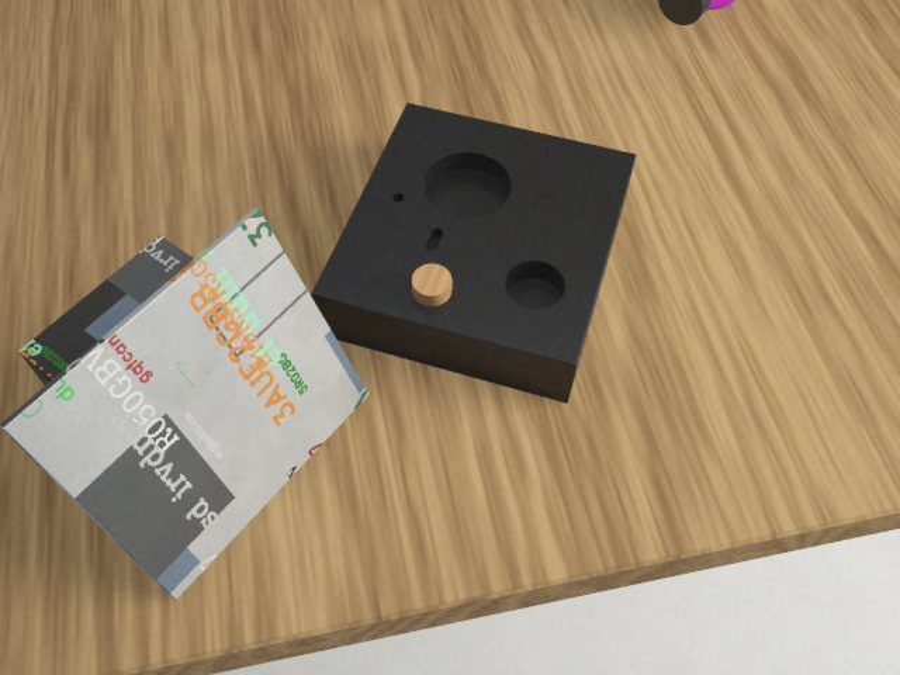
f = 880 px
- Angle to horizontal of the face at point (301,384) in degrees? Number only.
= 64
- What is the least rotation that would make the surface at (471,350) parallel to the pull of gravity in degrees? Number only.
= 0
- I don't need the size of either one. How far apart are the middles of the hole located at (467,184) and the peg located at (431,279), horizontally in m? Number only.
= 0.070
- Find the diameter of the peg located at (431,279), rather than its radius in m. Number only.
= 0.019
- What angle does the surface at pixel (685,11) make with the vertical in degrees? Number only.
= 0
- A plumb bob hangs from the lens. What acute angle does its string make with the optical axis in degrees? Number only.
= 33
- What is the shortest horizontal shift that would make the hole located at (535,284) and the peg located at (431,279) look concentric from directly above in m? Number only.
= 0.049
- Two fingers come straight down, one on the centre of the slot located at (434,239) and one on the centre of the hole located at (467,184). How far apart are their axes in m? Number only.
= 0.040
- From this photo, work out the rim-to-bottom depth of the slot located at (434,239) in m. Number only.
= 0.007
